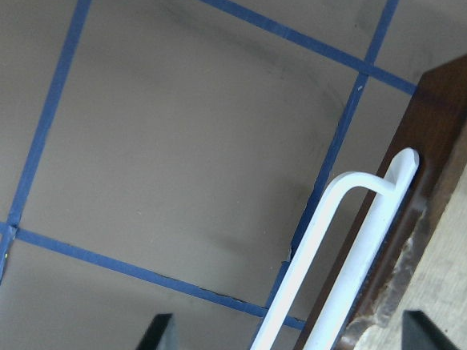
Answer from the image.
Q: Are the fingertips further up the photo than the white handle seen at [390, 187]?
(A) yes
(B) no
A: (B) no
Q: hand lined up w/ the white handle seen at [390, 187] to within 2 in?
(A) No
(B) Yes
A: (A) No
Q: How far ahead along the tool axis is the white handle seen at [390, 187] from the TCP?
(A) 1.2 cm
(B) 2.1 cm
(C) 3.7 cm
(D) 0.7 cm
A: (C) 3.7 cm
